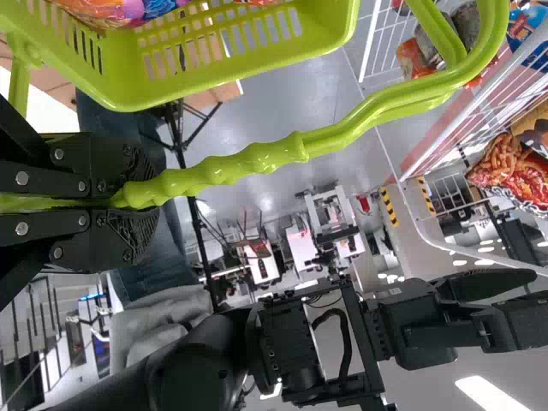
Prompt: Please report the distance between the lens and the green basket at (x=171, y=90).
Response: 35.7 cm

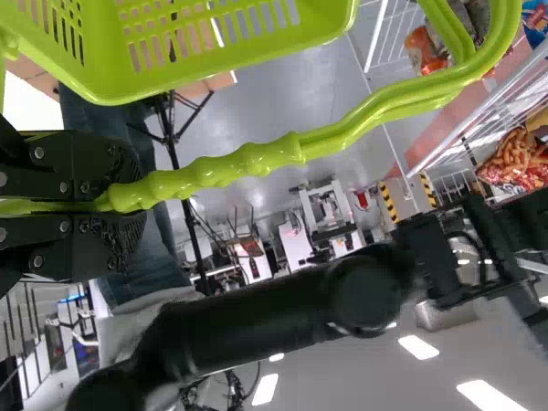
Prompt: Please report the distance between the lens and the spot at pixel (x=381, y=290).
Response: 33.1 cm

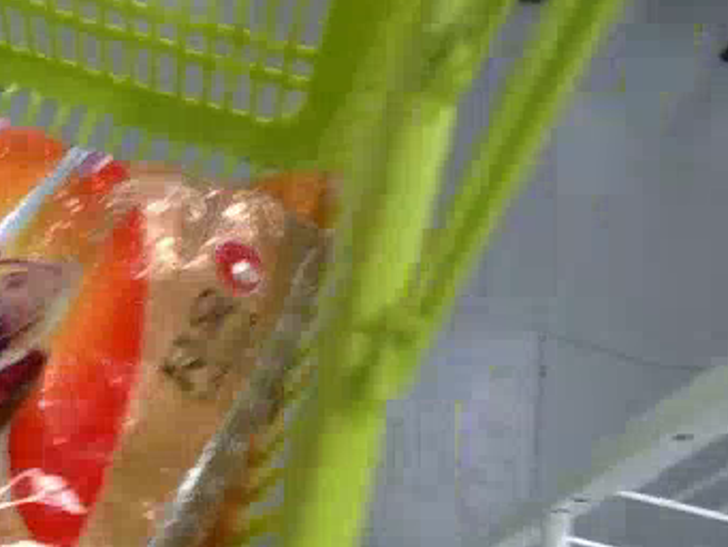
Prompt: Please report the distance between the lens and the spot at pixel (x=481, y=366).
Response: 129.0 cm

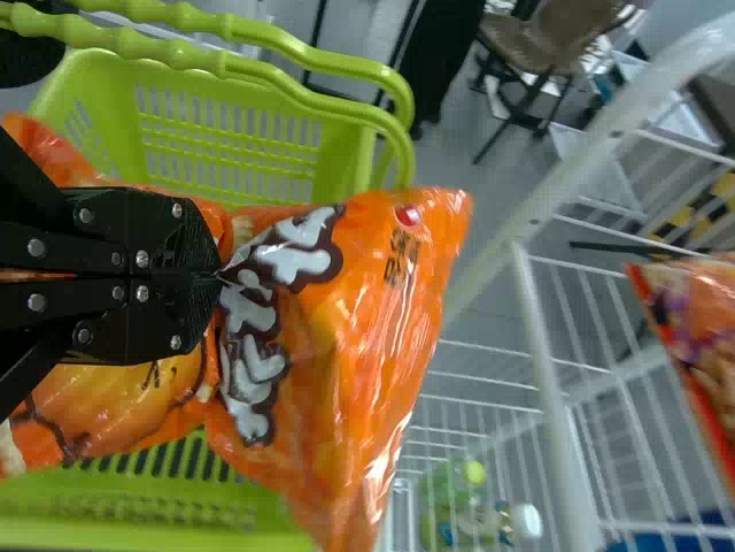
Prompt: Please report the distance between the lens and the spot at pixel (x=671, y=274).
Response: 31.3 cm

